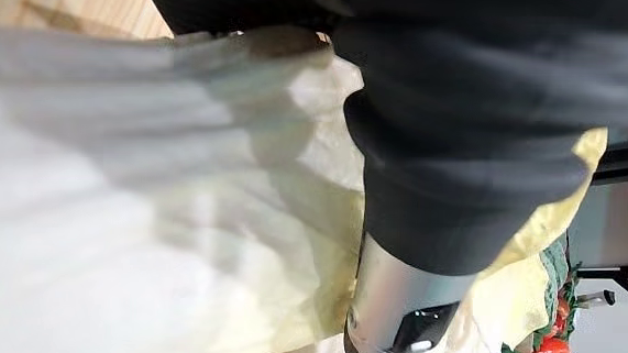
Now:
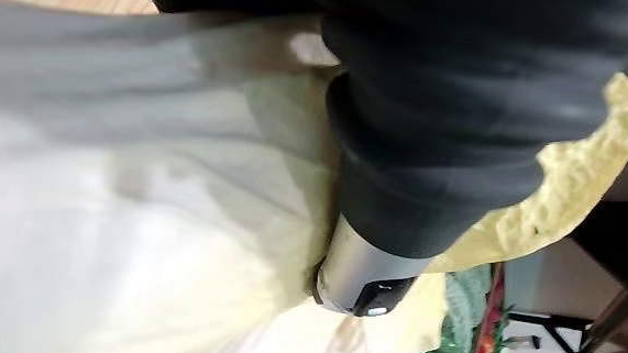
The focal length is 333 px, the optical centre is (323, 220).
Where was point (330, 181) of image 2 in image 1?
hidden
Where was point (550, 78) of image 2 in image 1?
on the gripper
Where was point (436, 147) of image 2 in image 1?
on the gripper
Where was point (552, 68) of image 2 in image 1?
on the gripper
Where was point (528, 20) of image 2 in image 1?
on the gripper
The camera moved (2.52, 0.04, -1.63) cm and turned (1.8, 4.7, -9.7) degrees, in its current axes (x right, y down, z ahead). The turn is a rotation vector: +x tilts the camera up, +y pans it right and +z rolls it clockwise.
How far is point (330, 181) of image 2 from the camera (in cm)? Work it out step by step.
Match in image 1: hidden, so can't triangulate
Estimated depth: about 11.3 cm
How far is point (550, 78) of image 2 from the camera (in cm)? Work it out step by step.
Match in image 1: it moves with the camera, so can't triangulate
Estimated depth: about 5.5 cm
